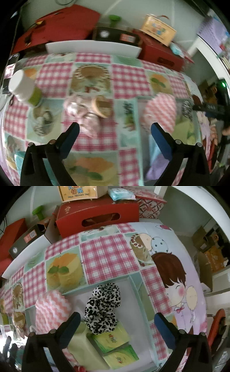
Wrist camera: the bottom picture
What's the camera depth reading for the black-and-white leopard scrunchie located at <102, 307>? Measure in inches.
~5.7in
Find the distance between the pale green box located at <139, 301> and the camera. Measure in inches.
~6.2in
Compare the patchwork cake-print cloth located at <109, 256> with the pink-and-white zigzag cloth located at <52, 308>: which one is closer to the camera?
The pink-and-white zigzag cloth
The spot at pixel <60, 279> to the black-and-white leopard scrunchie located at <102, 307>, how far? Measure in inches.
~5.3in
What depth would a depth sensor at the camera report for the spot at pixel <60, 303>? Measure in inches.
~5.7in
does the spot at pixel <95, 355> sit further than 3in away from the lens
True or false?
True
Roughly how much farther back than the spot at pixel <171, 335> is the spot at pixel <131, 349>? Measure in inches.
~3.1in
